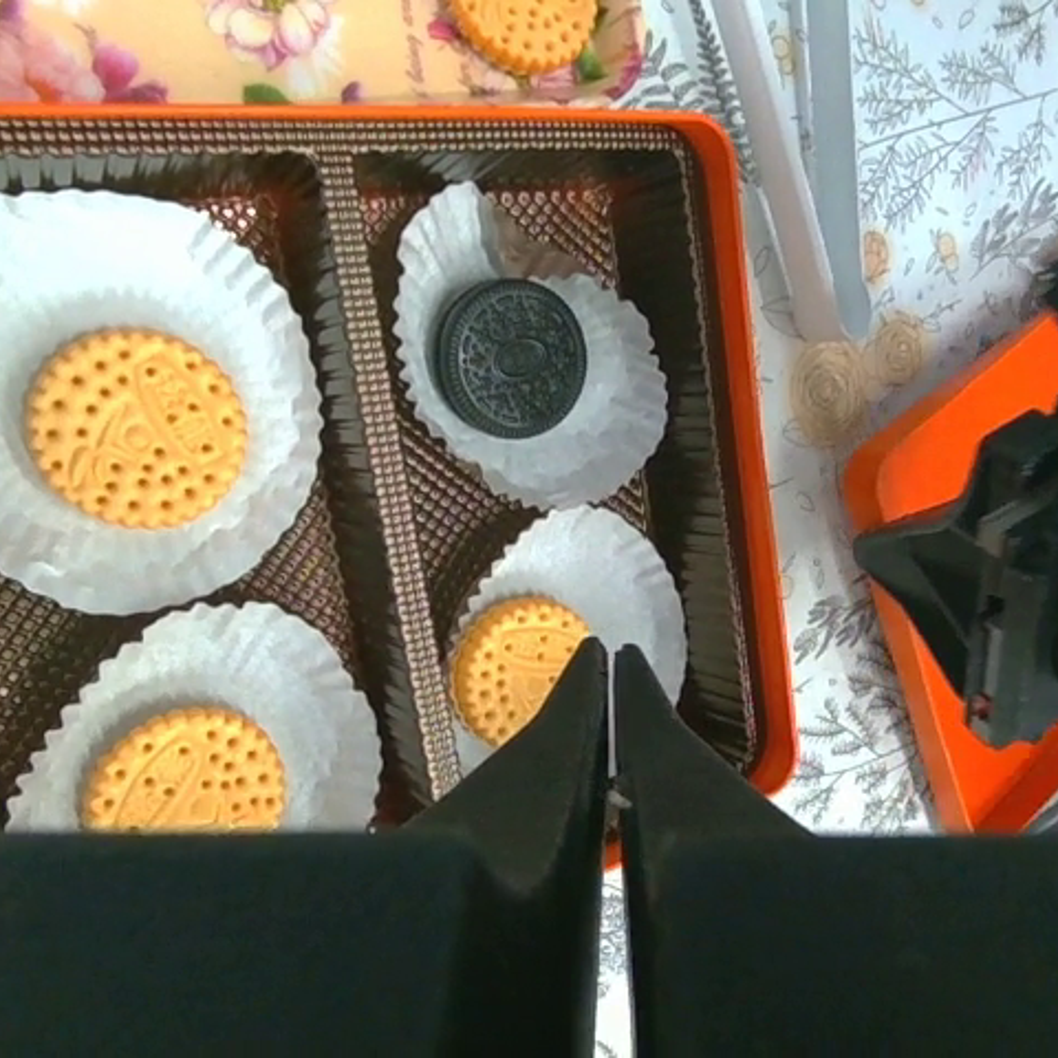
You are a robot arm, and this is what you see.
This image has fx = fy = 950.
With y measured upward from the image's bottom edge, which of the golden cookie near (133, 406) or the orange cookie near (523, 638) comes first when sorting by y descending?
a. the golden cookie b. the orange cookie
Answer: a.
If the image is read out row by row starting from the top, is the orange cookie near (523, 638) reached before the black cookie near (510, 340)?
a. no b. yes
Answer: a.
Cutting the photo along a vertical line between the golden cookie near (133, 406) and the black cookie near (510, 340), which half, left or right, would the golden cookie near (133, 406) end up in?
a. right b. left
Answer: b.
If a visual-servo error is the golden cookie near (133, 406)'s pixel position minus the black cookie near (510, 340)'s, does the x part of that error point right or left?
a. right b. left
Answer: b.
